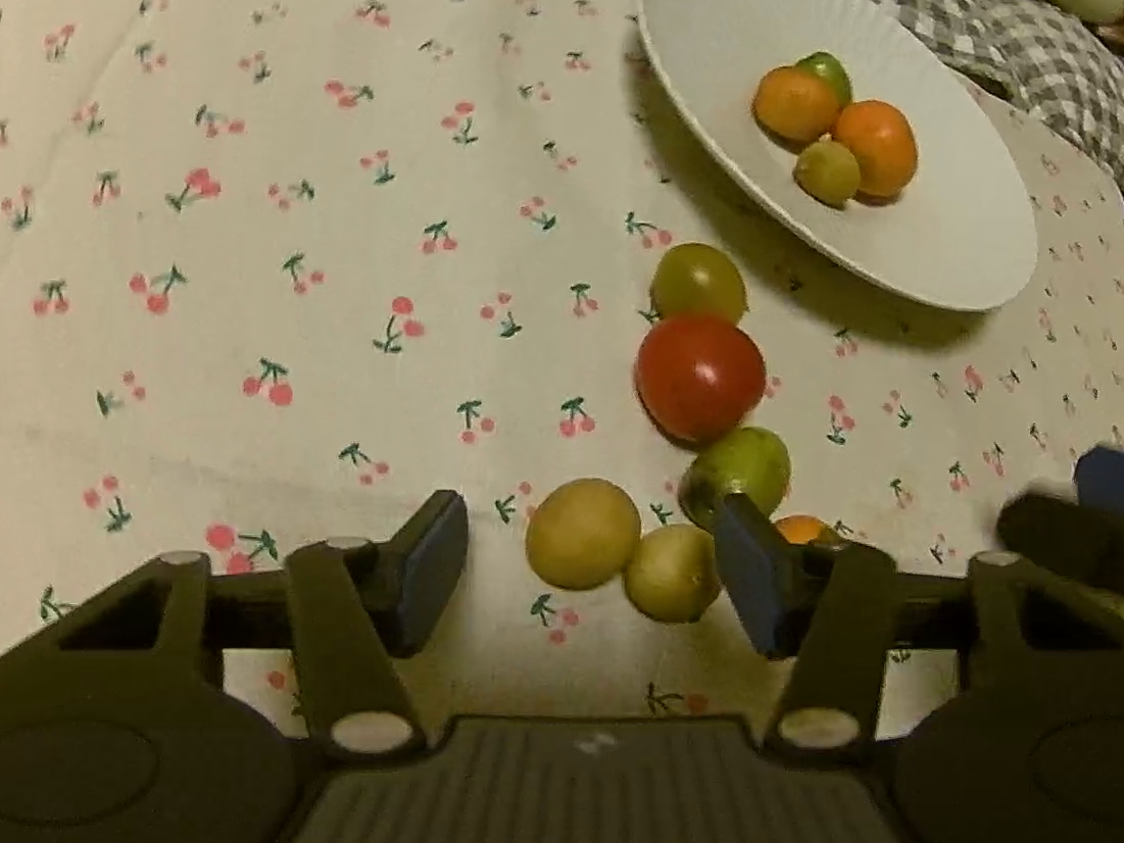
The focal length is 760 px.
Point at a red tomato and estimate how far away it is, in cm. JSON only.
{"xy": [700, 375], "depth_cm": 21.1}
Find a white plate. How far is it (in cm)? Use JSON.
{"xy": [942, 247], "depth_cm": 30.8}
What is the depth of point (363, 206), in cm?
22.5
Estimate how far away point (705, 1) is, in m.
0.318
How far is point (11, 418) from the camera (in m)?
0.150
